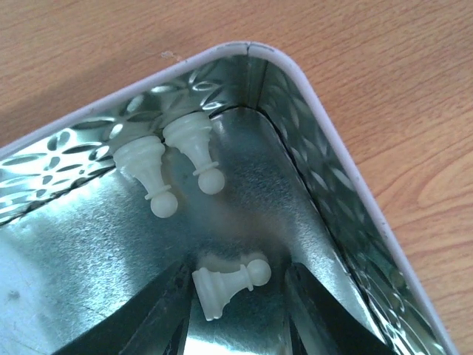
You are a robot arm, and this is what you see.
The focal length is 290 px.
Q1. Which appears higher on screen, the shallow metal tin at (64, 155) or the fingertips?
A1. the shallow metal tin at (64, 155)

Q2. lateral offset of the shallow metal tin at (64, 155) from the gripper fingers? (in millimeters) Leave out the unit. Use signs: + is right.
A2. -43

